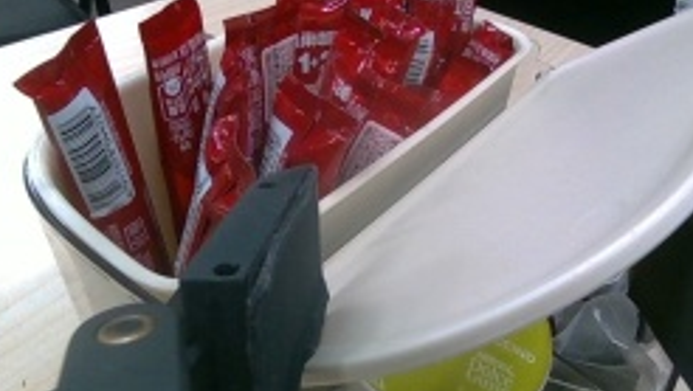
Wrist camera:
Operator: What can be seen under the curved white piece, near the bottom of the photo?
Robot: A yellow-green item with pale lettering is under it.
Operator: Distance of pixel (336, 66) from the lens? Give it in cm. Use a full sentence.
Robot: The depth at pixel (336, 66) is 18.1 cm.
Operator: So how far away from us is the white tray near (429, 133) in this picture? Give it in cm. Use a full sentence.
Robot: The depth at the white tray near (429, 133) is 16.6 cm.
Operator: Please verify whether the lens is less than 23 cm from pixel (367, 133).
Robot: Yep
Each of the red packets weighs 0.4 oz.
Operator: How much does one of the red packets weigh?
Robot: 0.4 oz
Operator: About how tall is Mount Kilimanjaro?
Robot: Mount Kilimanjaro is about 5,895 metres tall.
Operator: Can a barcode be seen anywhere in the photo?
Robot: Yes, it can.
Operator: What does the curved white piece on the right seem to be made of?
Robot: It seems to be made of smooth plastic.
